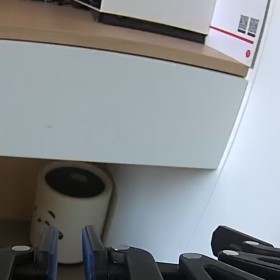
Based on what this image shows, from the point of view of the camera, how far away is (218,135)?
0.522 metres

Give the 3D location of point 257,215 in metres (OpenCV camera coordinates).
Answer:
(0.179, 0.107, 0.467)

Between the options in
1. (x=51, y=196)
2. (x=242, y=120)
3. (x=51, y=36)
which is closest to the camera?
(x=51, y=36)

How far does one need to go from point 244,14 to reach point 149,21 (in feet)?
0.539

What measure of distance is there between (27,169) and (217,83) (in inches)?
30.73

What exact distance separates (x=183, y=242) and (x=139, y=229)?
0.230 m

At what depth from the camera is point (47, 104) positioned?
1.367ft

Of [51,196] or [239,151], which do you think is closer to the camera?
[239,151]

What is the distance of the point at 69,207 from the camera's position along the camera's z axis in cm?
91.4

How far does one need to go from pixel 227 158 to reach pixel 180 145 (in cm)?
8.5

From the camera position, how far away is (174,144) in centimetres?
50.9

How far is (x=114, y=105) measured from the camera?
0.448 meters

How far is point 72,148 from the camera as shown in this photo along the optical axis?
459 millimetres

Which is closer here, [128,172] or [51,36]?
[51,36]

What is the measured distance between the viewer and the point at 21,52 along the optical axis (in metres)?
0.375

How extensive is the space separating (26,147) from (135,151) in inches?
6.28

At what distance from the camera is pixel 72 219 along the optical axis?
931 millimetres

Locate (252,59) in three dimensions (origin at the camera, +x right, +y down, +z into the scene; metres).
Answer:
(0.171, -0.120, 0.466)

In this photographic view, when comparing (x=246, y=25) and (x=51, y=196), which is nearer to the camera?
(x=246, y=25)

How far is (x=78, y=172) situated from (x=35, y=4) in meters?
0.563

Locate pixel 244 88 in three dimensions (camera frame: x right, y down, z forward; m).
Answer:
(0.162, -0.080, 0.492)

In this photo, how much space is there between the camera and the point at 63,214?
92.5 centimetres

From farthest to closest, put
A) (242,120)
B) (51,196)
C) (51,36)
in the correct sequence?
(51,196), (242,120), (51,36)
